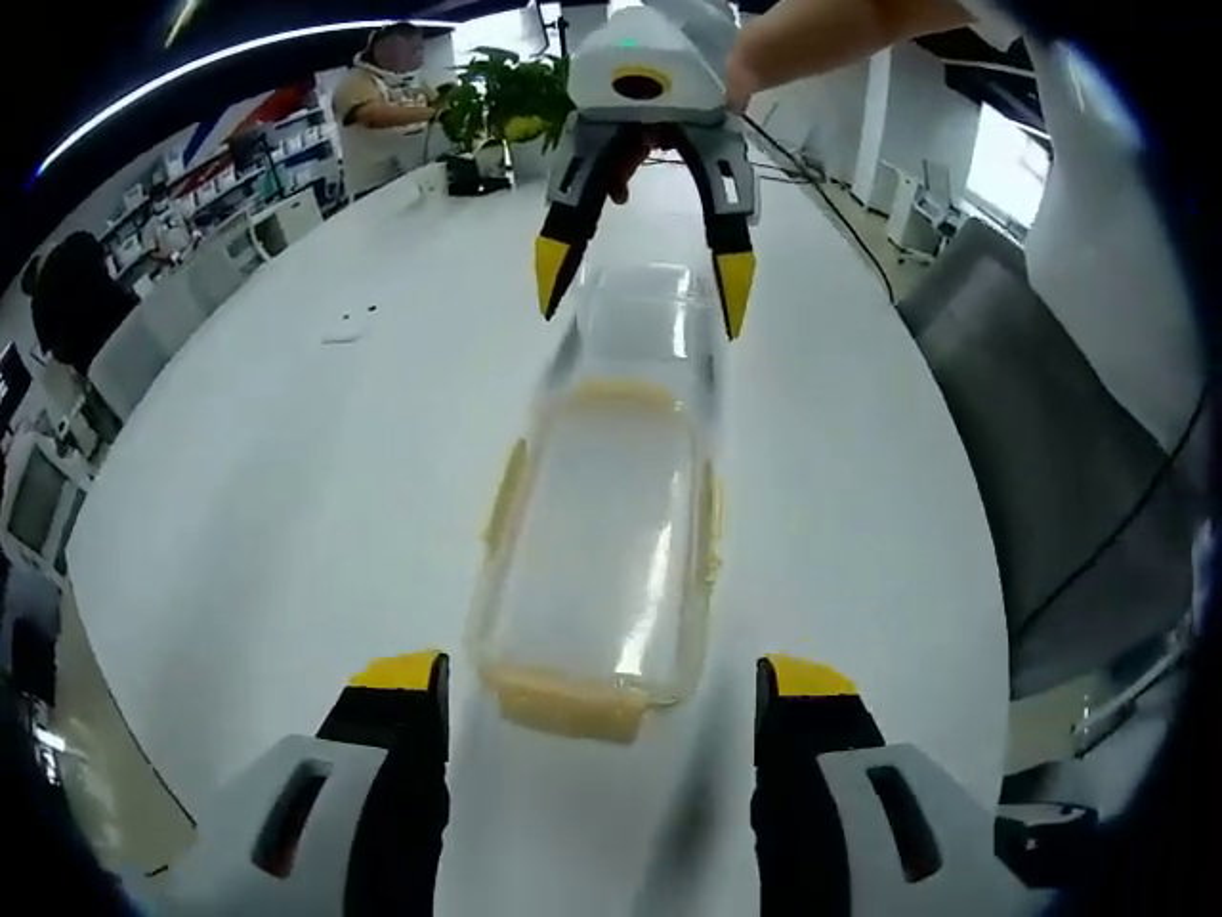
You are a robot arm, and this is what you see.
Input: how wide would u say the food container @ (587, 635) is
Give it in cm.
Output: About 12.4 cm, judging by the image.
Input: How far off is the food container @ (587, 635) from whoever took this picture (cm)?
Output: 17.9 cm.
